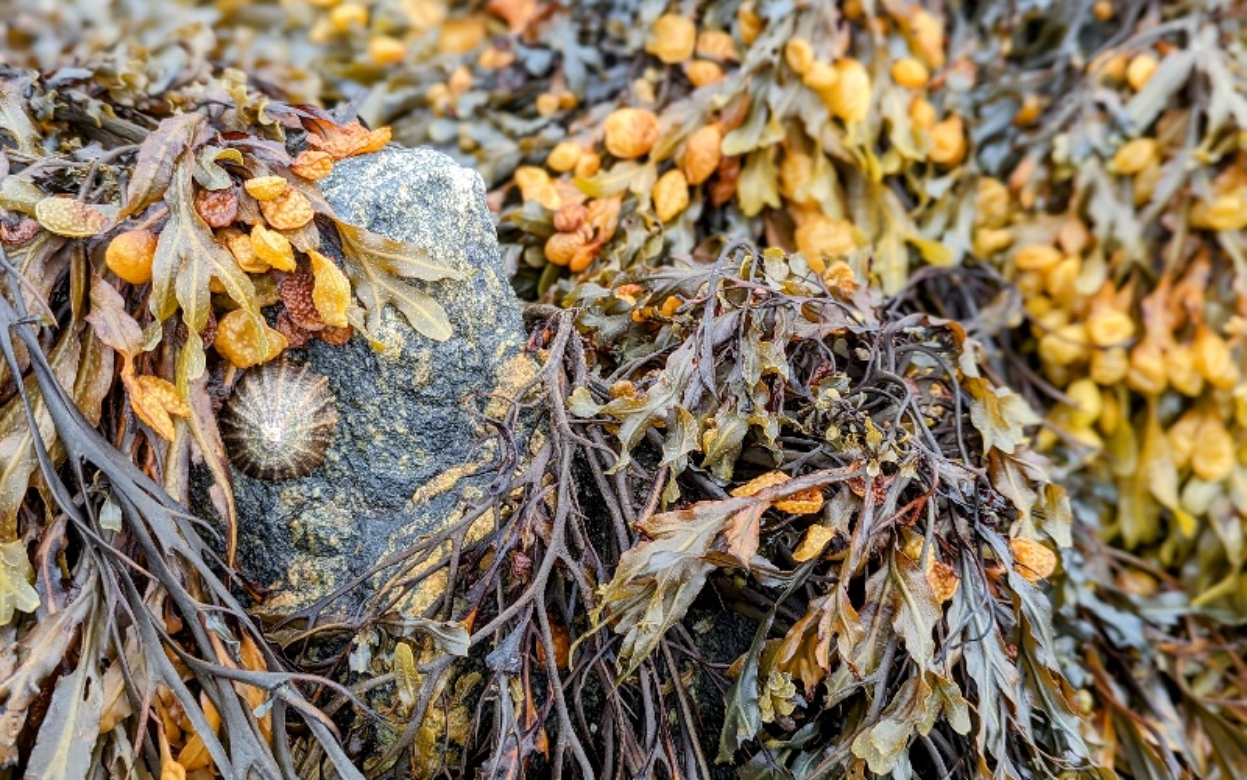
The physical width of the ribbed shell @ <279, 421> comes out to 41 millimetres.
A string stretched from the grey rock @ <393, 397> to the ribbed shell @ <279, 421> would measure 41 millimetres.
